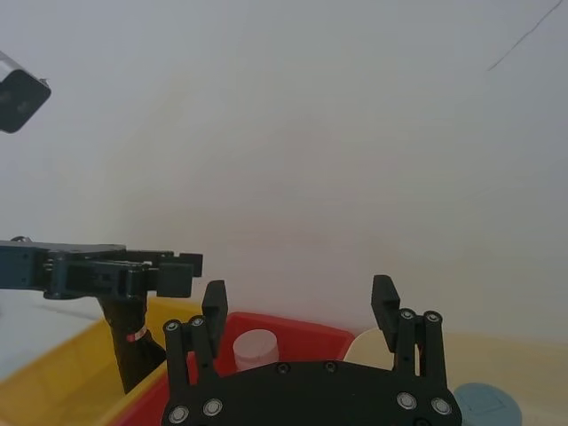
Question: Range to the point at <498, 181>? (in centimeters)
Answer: 32.7 centimeters

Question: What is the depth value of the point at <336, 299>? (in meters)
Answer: 0.438 meters

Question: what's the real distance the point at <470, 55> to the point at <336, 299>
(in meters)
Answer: 0.299 meters

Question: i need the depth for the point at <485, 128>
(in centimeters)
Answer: 31.8 centimeters

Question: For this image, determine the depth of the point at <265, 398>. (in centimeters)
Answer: 10.2 centimeters

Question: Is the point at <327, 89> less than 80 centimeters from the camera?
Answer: yes

